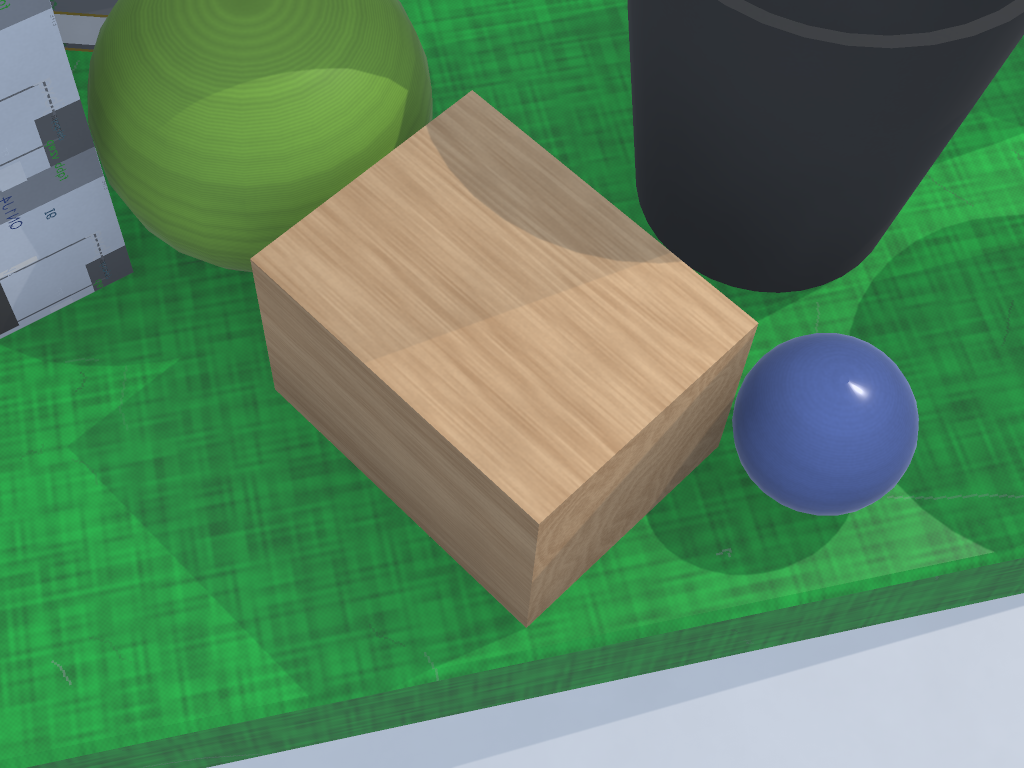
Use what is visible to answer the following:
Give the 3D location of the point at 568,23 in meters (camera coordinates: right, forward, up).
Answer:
(0.015, 0.432, 0.096)

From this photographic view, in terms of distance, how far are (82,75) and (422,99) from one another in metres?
0.109

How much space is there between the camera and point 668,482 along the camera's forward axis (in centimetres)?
35.9

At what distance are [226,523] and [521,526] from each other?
8.1 cm

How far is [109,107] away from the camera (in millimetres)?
345

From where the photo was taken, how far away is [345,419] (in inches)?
13.76

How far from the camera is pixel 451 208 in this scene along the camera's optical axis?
33.5 centimetres

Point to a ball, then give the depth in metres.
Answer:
(825, 424), 0.334 metres

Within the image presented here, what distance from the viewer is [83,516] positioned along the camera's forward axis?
35.8 centimetres

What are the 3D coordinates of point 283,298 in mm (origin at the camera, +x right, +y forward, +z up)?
(-46, 328, 17)

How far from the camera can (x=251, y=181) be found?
1.112 ft

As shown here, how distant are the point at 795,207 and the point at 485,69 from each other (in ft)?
0.354

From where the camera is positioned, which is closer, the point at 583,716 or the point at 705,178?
the point at 705,178

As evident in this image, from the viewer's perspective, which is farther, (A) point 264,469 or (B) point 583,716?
(B) point 583,716

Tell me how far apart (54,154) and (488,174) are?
9.1 cm

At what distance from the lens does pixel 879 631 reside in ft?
4.176

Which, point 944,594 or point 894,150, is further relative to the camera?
point 944,594

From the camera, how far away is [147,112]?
33.8 cm
